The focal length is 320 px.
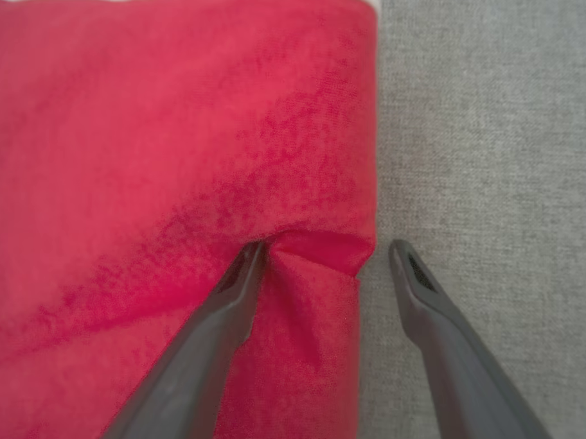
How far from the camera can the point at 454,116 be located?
9.9 cm

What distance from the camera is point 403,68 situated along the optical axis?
0.11 m

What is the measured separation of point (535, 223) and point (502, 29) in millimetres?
67

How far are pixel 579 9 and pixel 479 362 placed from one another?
122 millimetres

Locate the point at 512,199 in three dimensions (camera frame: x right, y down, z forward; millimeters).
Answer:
(68, -7, 89)

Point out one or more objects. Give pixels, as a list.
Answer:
- folded red shorts (117,147)

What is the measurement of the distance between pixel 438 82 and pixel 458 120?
1.5 cm

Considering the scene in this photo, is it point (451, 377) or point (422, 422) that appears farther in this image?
point (422, 422)

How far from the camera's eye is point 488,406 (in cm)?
5.2

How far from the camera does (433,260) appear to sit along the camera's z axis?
0.306ft

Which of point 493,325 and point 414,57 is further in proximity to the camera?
point 414,57

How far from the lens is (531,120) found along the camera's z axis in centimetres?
9.1

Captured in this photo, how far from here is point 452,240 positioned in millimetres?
93

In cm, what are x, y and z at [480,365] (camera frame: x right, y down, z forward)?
(3.9, 3.0, 5.8)

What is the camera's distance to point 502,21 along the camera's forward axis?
0.327 ft

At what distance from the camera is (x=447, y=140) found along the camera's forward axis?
9.8 cm

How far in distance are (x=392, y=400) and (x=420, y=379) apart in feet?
0.04

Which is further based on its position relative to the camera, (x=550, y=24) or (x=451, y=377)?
(x=550, y=24)
